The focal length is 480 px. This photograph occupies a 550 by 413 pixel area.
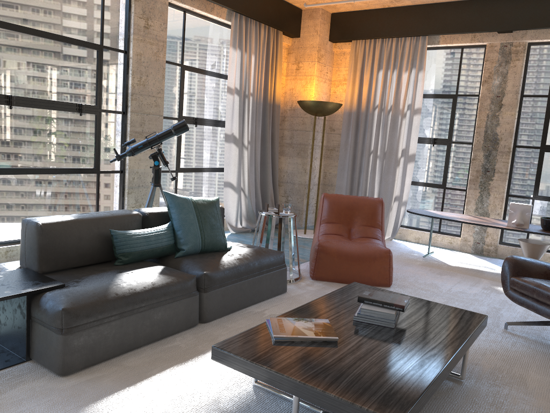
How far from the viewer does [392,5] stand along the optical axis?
6.45 m

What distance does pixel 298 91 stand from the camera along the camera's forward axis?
23.3 ft

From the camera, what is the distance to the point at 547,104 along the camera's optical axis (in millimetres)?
5788

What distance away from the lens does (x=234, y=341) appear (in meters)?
2.25

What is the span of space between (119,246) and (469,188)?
481 centimetres

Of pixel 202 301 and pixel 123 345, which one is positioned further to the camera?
pixel 202 301

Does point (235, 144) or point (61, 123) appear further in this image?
point (235, 144)

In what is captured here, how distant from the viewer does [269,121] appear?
6.79m

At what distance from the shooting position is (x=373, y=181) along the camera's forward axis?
22.2 feet

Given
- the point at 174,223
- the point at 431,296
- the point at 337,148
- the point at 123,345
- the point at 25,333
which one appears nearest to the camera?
the point at 25,333

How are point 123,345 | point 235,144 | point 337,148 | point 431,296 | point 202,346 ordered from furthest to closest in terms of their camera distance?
point 337,148, point 235,144, point 431,296, point 202,346, point 123,345

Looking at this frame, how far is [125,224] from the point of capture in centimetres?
331

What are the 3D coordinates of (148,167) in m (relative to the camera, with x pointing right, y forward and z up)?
(-1.42, 5.34, 0.44)

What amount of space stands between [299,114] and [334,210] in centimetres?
260

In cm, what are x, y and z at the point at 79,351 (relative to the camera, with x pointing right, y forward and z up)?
(-101, 246, -75)

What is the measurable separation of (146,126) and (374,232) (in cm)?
271

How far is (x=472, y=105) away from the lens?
629 centimetres

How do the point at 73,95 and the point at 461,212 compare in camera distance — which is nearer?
the point at 73,95

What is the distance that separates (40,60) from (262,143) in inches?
125

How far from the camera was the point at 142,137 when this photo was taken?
205 inches

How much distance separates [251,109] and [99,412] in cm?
486

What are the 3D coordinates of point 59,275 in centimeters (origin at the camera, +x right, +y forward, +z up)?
(-130, 287, -41)

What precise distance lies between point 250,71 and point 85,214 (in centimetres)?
373
